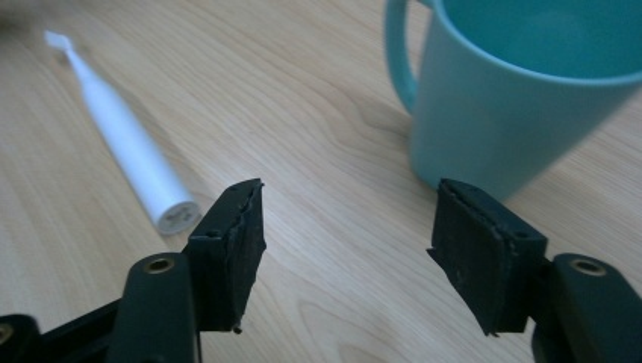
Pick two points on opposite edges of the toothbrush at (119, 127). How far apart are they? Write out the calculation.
Physical size ≈ 2.4 cm
Edge pixels: (103, 138), (134, 117)
Size in the image = √((134 - 103)² + (138 - 117)²) = 37 px
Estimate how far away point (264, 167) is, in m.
0.22
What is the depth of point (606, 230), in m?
0.18
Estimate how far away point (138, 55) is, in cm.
28.3
